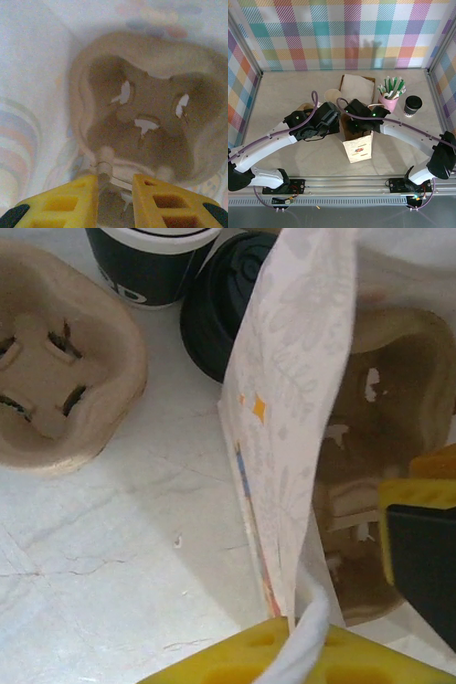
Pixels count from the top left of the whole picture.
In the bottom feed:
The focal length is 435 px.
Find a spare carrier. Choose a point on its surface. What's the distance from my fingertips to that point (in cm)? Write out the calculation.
Where the fingertips would meet: pixel (295, 643), depth ≈ 9.3 cm
Spare carrier: pixel (33, 355), depth ≈ 25.4 cm
Ahead = object depth - fingertip depth = 25.4 - 9.3 = 16.1 cm
Right of the fingertips ≈ -15.3 cm
Down from the fingertips ≈ -10.8 cm
Straight-line distance = sqrt(ahead^2 + right^2 + down^2) = sqrt(16.1^2 + (-15.3)^2 + (-10.8)^2) = 24.7 cm
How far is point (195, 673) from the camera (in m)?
0.07
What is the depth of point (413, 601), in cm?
15.3
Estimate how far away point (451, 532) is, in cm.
12.0
